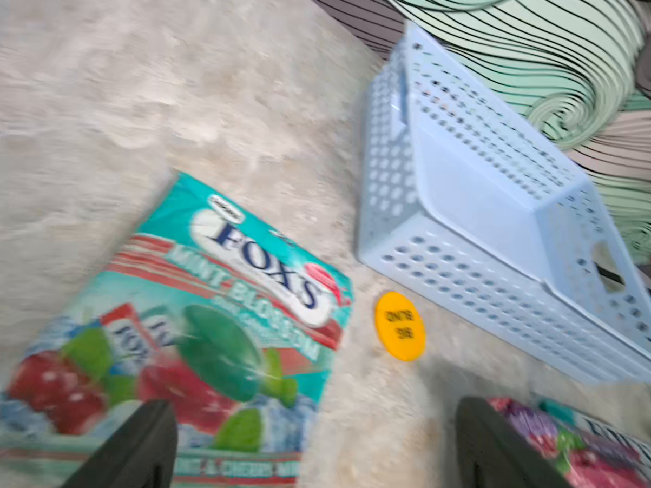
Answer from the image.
Prompt: Operator question: is the light blue basket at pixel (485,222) to the gripper's left in this view? (Y/N)
Response: N

Prompt: Along the approach vector, what's the offset from the TCP to the light blue basket in cm? No need to be exact. Leave out the unit.
Response: 32

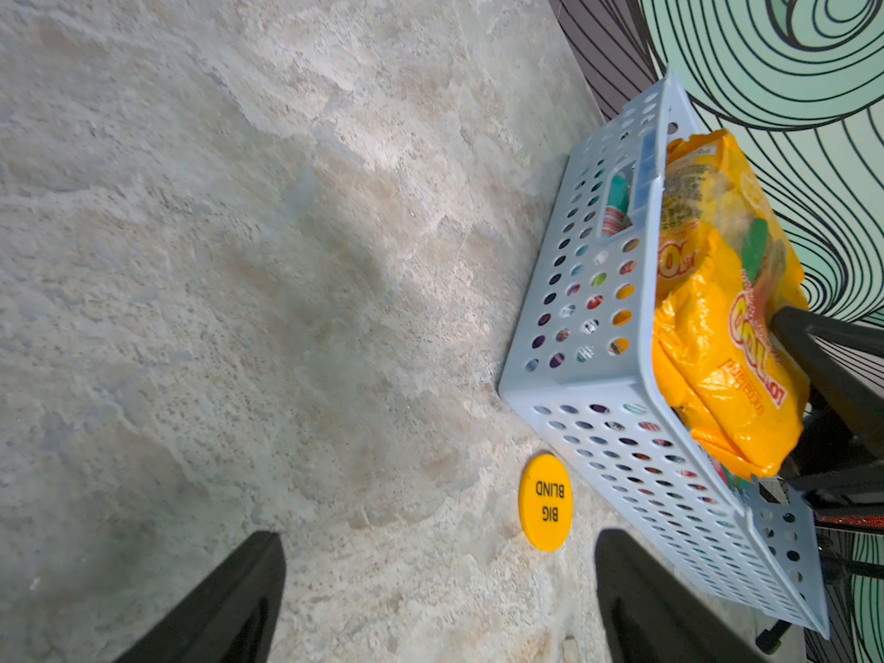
Prompt: Operator question: is the basket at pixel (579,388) to the gripper's left in this view? (Y/N)
Response: N

Prompt: Along the approach vector, what's the offset from the TCP to the yellow bag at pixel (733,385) in cm? No need to be exact. Leave out the unit.
Response: 10

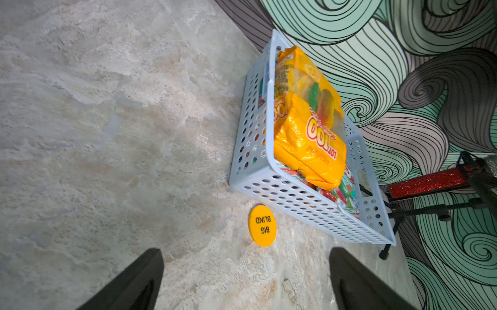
Prompt: Operator question: is the yellow bag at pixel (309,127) to the gripper's left in this view? (Y/N)
Response: N

Prompt: Along the approach vector, what's the offset from the TCP to the basket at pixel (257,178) in cm? No need to be exact. Leave out the unit.
Response: 9

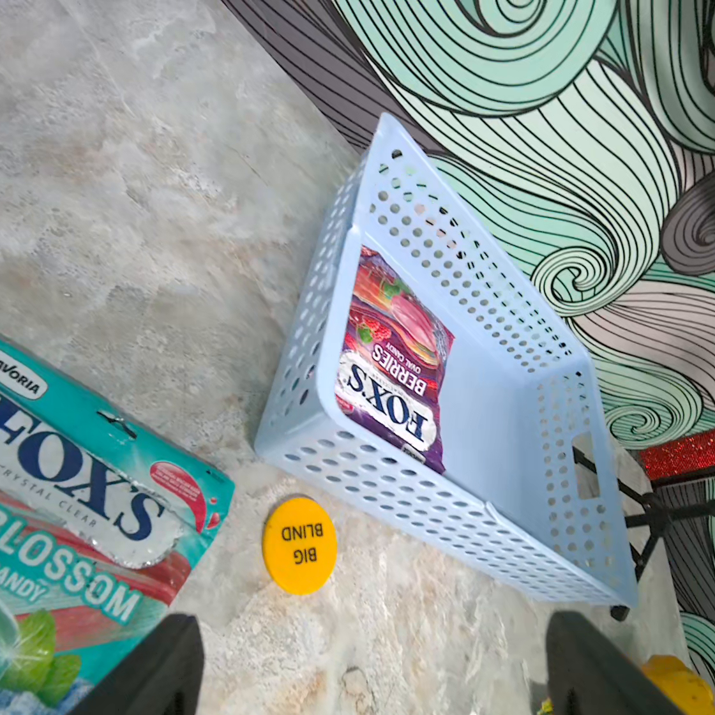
Prompt: Operator question: is the basket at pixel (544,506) to the gripper's left in this view? (Y/N)
Response: N

Prompt: Along the approach vector, what's the offset from the TCP to the basket in cm? No need to be exact. Leave out the unit.
Response: 28

